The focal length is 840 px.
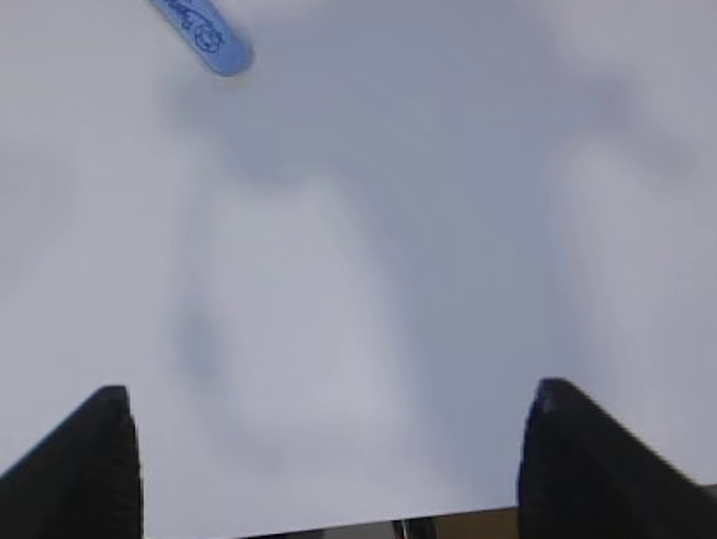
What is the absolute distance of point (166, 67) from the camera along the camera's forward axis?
0.313 meters

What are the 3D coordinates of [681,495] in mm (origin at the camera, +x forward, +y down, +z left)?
(89, 23, -33)

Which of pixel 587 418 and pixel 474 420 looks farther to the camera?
pixel 474 420

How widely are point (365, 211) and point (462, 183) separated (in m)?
0.038

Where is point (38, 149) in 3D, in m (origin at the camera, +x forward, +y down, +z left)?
(0.319, -0.046, 0.123)

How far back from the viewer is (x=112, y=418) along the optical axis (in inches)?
4.16

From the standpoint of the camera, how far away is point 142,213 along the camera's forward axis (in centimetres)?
31.9

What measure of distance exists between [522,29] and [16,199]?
20.2 cm

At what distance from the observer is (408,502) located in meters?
0.324

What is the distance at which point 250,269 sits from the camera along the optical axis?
1.045 ft

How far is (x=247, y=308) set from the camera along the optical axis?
0.320 meters

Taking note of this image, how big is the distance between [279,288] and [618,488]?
23.6 centimetres

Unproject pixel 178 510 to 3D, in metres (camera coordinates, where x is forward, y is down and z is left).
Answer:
(0.329, 0.093, 0.070)

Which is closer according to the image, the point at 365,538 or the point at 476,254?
the point at 476,254

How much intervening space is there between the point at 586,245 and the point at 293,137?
11.5 centimetres

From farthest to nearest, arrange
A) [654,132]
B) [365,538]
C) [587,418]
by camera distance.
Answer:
[365,538] → [654,132] → [587,418]

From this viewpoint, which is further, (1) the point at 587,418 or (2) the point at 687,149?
(2) the point at 687,149

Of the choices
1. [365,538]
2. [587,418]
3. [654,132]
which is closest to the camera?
[587,418]

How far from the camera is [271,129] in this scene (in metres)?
0.313

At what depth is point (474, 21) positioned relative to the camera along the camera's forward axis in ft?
1.001

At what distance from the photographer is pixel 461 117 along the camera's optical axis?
0.309 m

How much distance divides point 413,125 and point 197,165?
0.083 m

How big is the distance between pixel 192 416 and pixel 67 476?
0.782 ft
